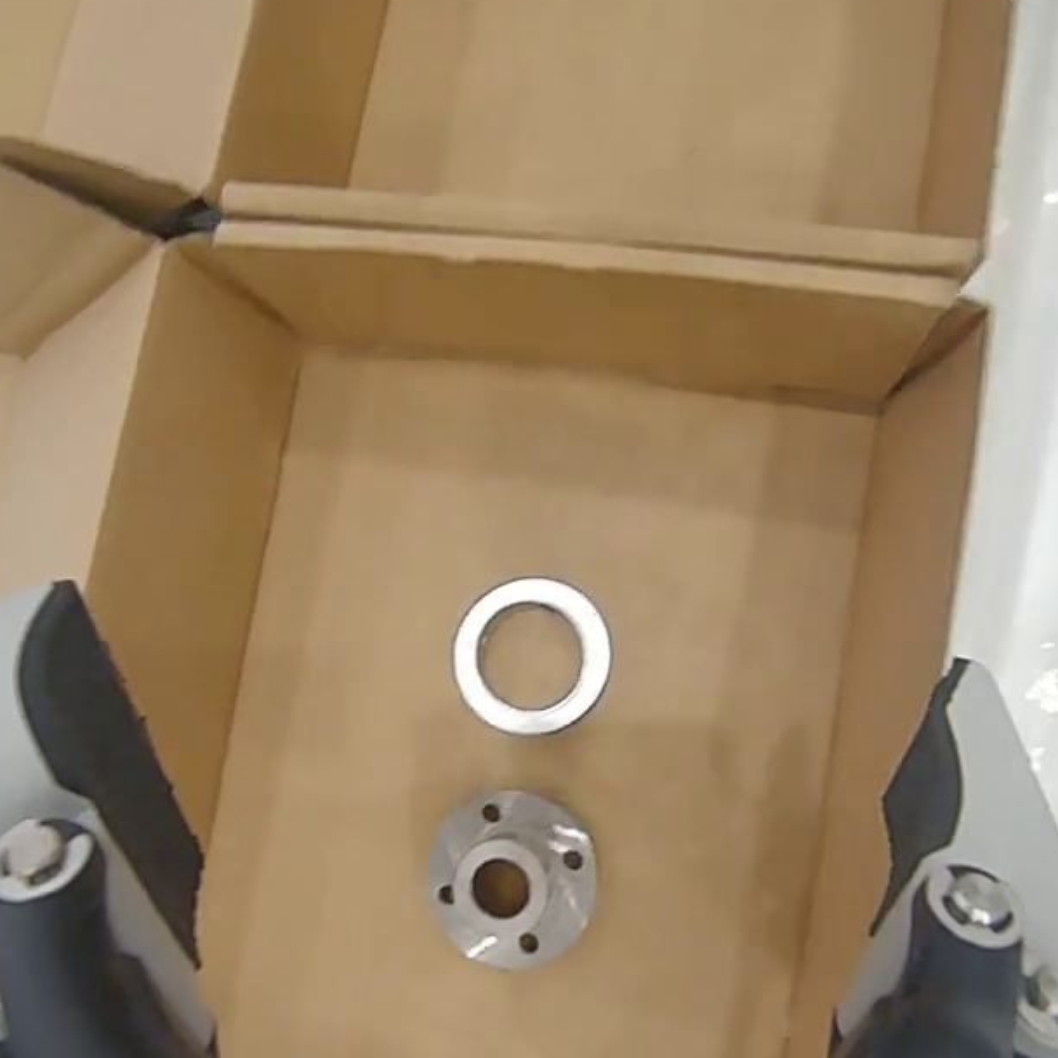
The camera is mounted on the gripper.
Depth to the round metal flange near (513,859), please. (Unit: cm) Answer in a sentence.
The z-distance from the camera to the round metal flange near (513,859) is 25.2 cm.
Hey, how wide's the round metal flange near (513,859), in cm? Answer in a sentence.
The round metal flange near (513,859) is approximately 5.5 cm in width.
